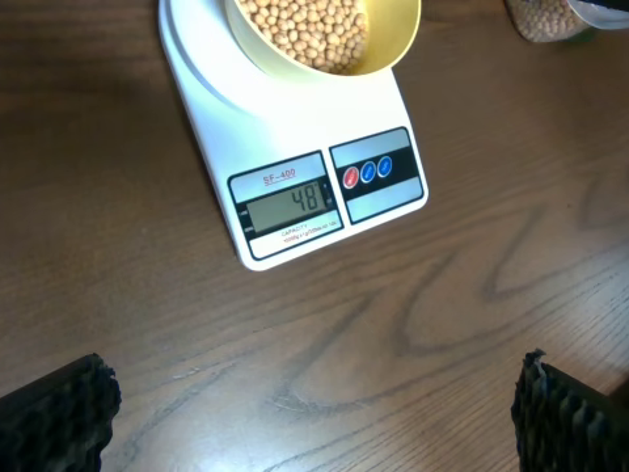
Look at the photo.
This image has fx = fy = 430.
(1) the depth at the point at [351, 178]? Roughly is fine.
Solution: about 0.30 metres
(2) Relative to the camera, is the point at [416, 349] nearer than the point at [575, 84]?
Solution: yes
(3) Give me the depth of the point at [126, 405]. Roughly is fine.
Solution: about 0.25 metres
